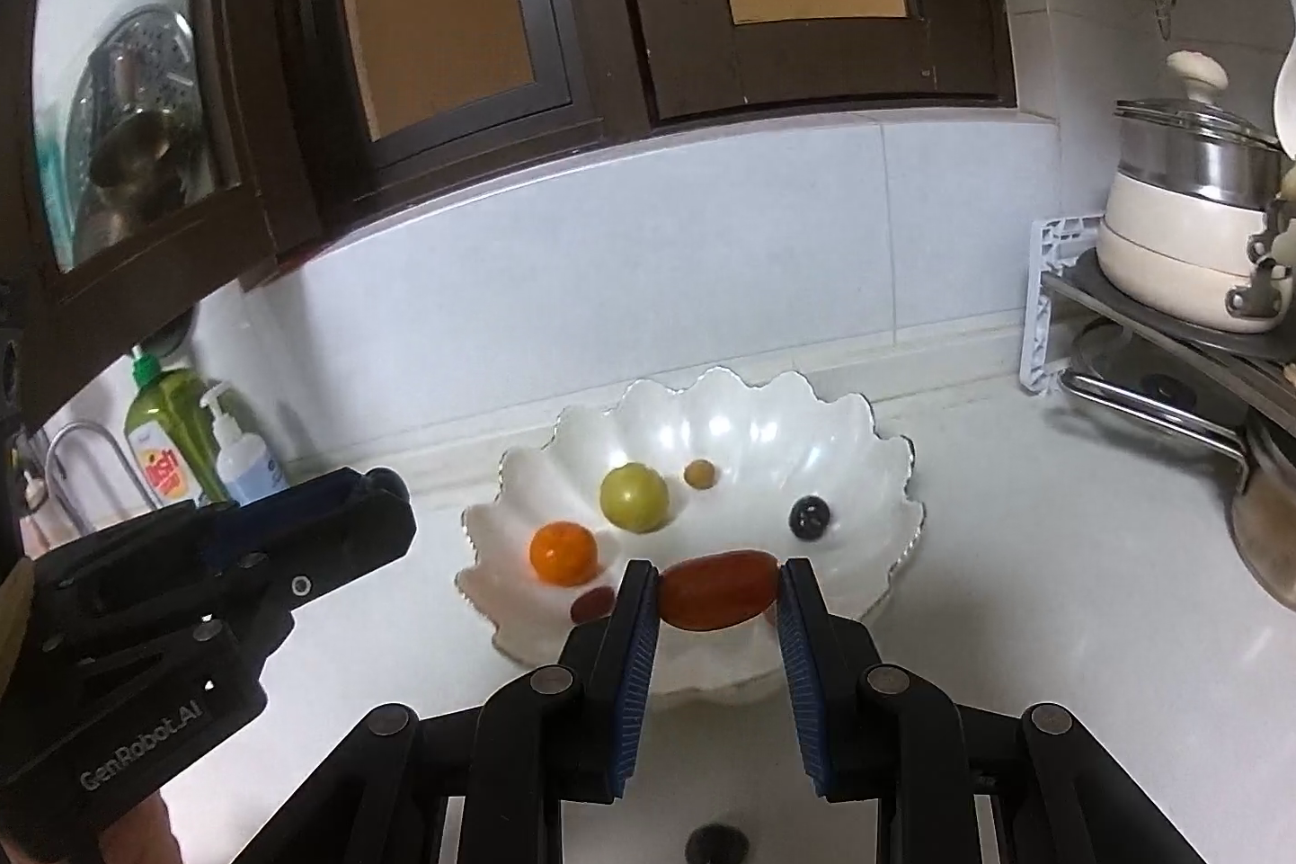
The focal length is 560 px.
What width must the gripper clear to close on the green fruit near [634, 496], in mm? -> Probably around 49 mm.
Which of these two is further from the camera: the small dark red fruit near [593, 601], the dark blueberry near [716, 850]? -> The small dark red fruit is the farther one.
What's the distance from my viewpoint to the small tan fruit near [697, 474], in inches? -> Estimated at 16.2 in.
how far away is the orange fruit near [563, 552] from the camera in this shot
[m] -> About 0.336 m.
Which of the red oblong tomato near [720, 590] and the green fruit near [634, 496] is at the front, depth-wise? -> The red oblong tomato is the nearer one.
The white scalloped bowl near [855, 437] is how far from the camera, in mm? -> About 366 mm from the camera.
